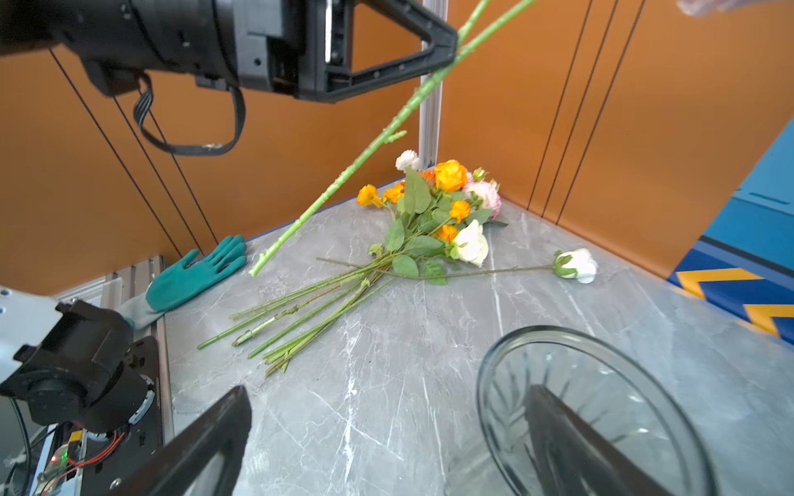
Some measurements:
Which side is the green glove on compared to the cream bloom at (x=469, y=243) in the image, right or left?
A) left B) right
A)

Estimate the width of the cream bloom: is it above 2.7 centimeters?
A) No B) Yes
B)

